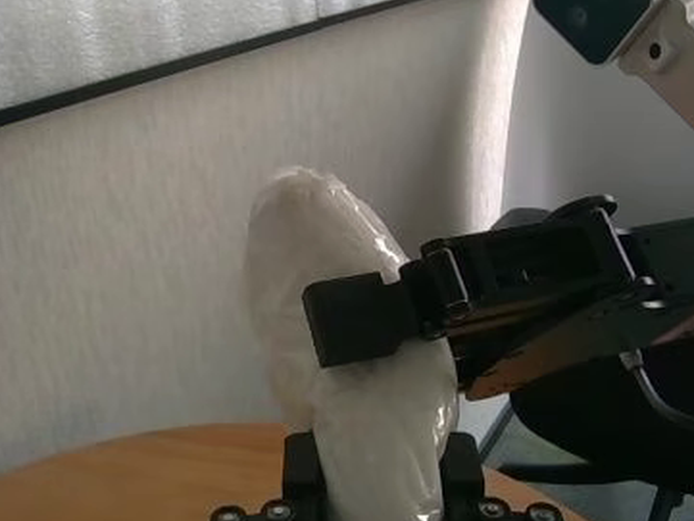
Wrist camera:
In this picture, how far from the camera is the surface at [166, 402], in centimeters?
73.9 cm.
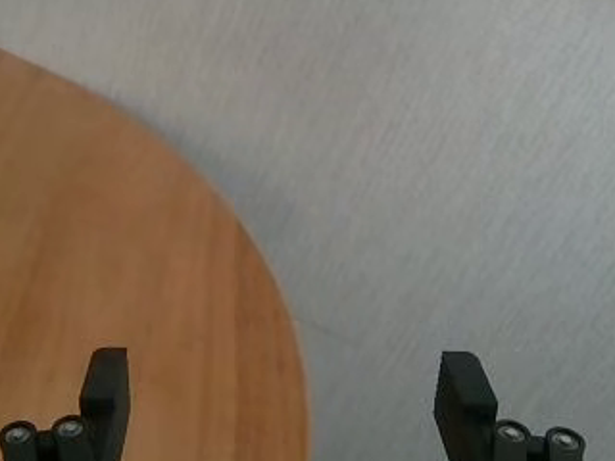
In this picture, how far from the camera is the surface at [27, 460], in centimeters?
13.0 cm.
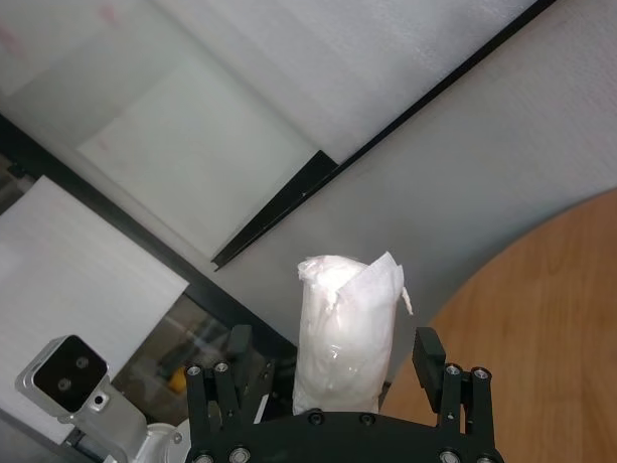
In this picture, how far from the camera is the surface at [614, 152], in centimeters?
46.1 cm.
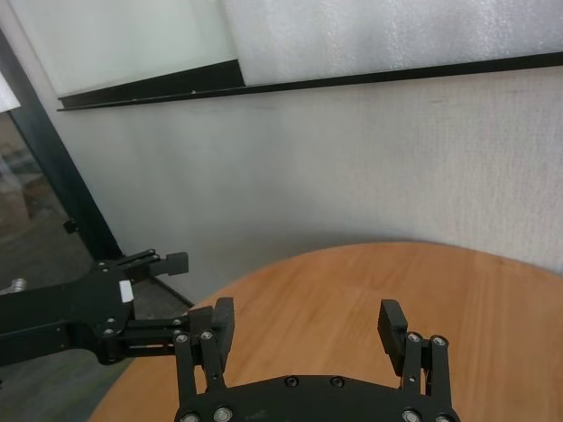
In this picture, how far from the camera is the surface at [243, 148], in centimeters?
75.1 cm.
